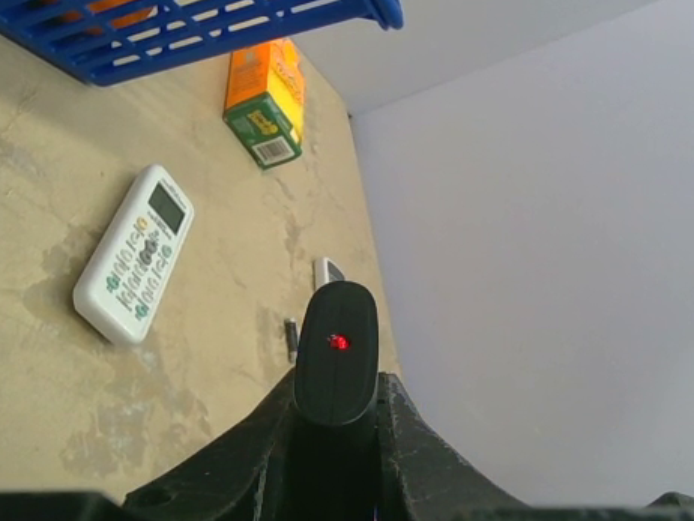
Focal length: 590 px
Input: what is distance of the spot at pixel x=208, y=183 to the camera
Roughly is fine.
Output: 50 centimeters
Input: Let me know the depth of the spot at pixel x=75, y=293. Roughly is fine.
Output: 32 centimeters
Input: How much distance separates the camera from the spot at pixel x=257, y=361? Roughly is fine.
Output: 50 centimeters
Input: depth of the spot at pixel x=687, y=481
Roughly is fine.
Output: 70 centimeters
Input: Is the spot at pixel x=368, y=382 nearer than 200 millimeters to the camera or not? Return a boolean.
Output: true
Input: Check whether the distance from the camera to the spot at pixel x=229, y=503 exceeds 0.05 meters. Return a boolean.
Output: true
